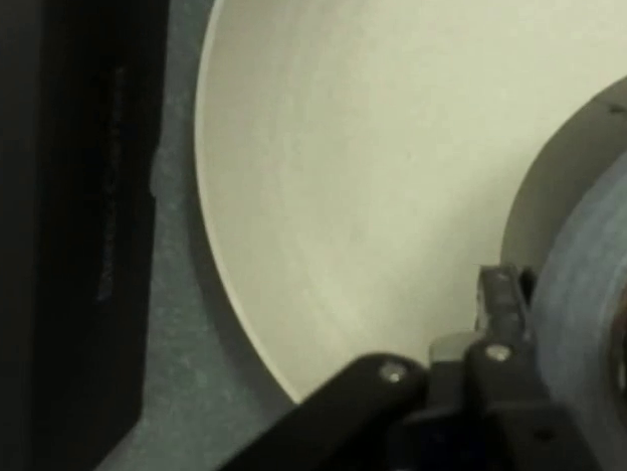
Operator: Tell me which of pixel 206,403 and pixel 567,432 is more distant from the lens.
Robot: pixel 206,403
Operator: Give me the direct distance from pixel 206,403 to pixel 528,266. I need it in centimeters. No need to be exact.
Robot: 18
Operator: Say which is more distant from the camera: pixel 52,261 or pixel 441,303.
Robot: pixel 441,303
Operator: What's the depth to pixel 528,266 (centimeters)? No need to be exact.
Robot: 15
Operator: depth from camera for pixel 293,113
I need it in centimeters. No need to be exact.
Robot: 25
Operator: For the log: distance between pixel 557,259 and pixel 52,261 (centimeters)? No need to be exact.
Robot: 14
Operator: Need depth of pixel 557,259 from the camera. I need it in centimeters. No need to be exact.
Robot: 14
